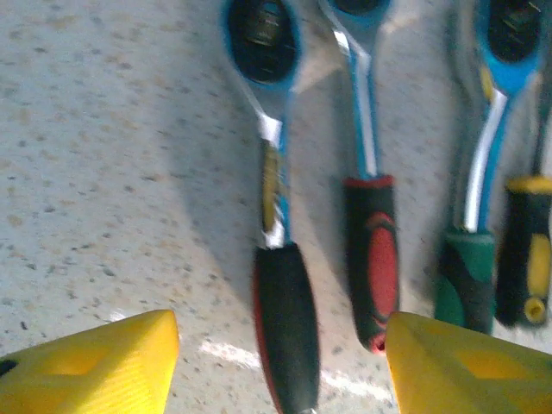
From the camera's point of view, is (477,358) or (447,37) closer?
(477,358)

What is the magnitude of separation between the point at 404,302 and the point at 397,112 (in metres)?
0.076

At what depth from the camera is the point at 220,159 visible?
4.74 inches

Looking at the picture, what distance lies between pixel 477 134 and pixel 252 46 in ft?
0.275

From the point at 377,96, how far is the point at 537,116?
0.216 feet

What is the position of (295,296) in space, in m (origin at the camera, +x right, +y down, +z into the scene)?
(0.007, 0.031, 0.115)

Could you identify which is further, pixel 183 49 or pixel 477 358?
pixel 183 49

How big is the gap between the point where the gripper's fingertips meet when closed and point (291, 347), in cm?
2.6

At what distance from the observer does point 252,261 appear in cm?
12.8

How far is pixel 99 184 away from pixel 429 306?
137 millimetres

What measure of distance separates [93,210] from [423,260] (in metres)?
0.127

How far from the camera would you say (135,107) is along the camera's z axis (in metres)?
0.115

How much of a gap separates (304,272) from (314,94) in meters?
0.063

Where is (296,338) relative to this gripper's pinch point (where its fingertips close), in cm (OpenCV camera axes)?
(0.6, 1.1, 2.2)

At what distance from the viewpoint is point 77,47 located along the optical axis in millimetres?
110

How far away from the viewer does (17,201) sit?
11.5 cm

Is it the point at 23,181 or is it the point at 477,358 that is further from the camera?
the point at 23,181

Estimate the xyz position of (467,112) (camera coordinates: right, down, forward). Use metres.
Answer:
(0.073, -0.036, 0.127)

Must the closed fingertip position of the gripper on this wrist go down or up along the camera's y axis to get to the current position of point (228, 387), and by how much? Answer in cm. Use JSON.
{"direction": "down", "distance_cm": 3.9}

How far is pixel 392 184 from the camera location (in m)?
0.114

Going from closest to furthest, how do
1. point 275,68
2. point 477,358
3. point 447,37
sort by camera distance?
point 477,358
point 275,68
point 447,37

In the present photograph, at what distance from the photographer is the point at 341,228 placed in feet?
0.424

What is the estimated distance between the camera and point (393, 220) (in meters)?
0.115

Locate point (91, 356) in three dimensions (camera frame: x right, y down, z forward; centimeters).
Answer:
(-4.0, 3.2, 7.2)

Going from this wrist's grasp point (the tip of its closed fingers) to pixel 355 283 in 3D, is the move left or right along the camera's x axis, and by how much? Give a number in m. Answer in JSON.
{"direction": "right", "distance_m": 0.027}

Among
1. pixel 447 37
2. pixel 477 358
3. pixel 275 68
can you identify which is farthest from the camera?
pixel 447 37

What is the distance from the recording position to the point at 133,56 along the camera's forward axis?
0.112 meters
